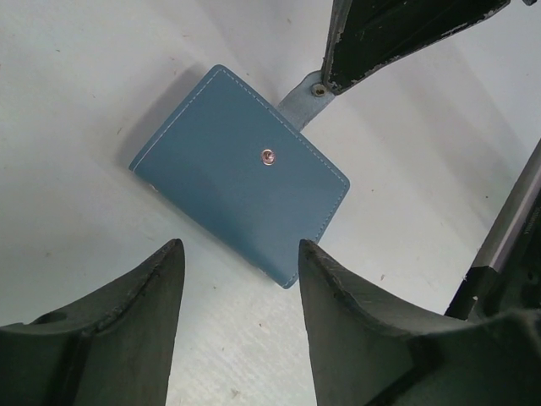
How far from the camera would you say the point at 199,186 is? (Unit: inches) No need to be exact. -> 7 in
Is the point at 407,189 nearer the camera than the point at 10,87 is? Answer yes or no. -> No
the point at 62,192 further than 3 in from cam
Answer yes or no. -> Yes
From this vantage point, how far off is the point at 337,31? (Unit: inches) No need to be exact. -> 7 in
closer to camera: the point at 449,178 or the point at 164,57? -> The point at 164,57
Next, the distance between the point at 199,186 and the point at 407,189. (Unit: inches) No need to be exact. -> 6 in
